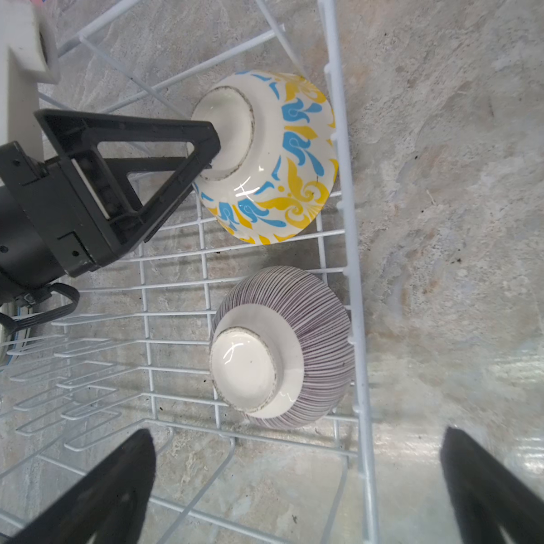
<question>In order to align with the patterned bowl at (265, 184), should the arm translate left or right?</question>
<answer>left</answer>
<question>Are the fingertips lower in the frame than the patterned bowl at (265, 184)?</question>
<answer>Yes</answer>
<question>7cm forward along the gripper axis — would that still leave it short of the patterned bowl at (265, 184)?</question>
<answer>Yes</answer>
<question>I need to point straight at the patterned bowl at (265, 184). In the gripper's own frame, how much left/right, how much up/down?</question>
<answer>Left by 1.7cm; up by 4.9cm</answer>
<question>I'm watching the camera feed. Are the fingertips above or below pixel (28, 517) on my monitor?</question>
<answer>Above</answer>
